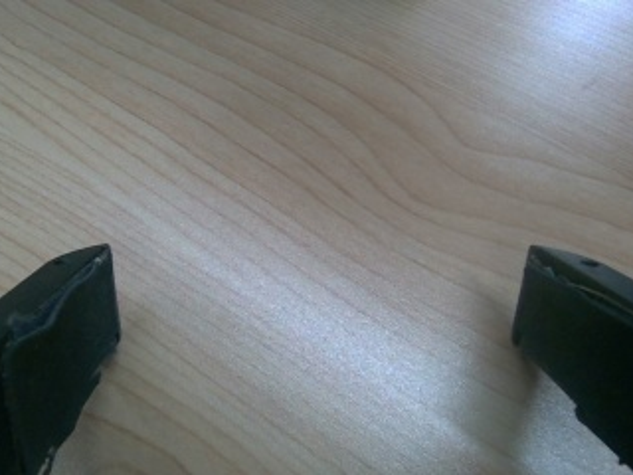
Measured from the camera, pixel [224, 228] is 11cm away.
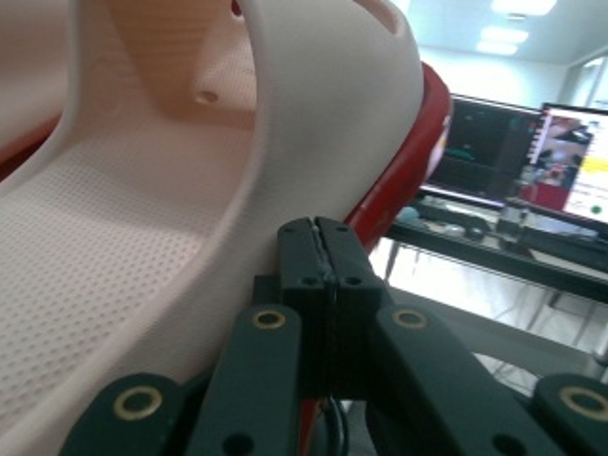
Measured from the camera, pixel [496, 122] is 149cm away.
